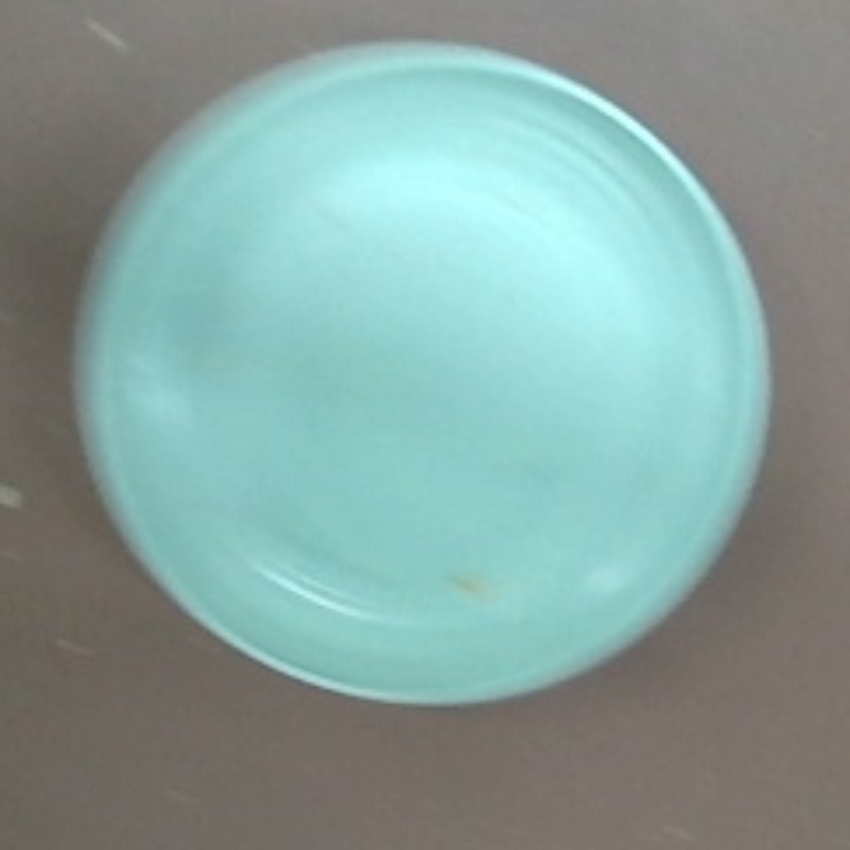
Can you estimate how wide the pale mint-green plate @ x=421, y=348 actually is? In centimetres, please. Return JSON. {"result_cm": 20.6}
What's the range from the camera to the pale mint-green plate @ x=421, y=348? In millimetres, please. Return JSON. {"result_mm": 417}
